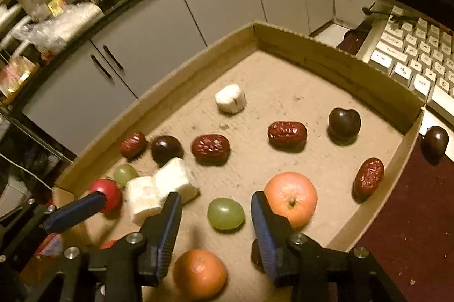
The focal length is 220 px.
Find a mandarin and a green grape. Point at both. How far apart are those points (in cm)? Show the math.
Mandarin: pixel (292, 198), depth: about 11.8 cm
Green grape: pixel (226, 213), depth: about 13.3 cm
Difference across the image: about 4.0 cm
Depth difference = 13.3 - 11.8 = 1.5 cm
Distance = sqrt(difference across the image^2 + depth difference^2) = sqrt(4.0^2 + 1.5^2) = 4.3 cm
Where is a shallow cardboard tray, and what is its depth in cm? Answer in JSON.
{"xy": [322, 54], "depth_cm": 16.4}
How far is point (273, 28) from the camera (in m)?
0.195
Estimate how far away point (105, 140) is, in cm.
19.6
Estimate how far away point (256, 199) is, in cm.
10.5
